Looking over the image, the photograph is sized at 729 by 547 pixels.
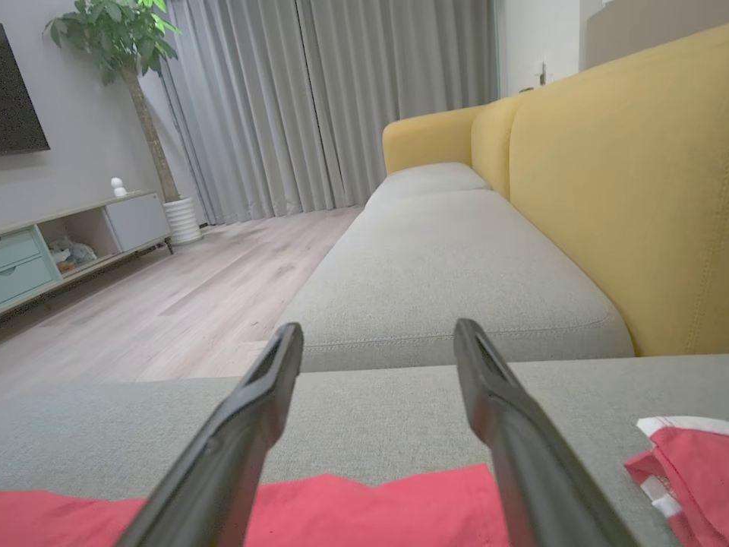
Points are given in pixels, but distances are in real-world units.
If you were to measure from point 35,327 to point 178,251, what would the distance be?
1.241 metres

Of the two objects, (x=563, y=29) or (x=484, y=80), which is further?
(x=484, y=80)

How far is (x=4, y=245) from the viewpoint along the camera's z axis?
182.0 cm

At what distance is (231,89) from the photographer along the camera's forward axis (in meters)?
3.554

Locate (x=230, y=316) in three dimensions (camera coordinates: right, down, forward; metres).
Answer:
(-0.577, 0.186, 1.616)

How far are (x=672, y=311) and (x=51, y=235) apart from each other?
9.898 feet

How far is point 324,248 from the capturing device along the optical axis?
2391mm

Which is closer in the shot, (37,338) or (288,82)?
(37,338)

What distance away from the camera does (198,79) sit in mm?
3567

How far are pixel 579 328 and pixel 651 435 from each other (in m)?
0.323

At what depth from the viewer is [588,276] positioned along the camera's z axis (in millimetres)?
679

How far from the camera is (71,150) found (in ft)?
8.551

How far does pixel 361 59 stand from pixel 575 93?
115.96 inches

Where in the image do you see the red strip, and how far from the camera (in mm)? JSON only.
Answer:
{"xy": [356, 510], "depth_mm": 211}

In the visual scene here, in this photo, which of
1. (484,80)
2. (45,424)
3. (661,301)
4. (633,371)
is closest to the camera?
(633,371)

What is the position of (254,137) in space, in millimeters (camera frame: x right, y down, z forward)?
(-1047, -1280, 3679)

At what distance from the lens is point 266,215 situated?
3926 mm

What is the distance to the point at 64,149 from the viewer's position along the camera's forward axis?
8.380 ft
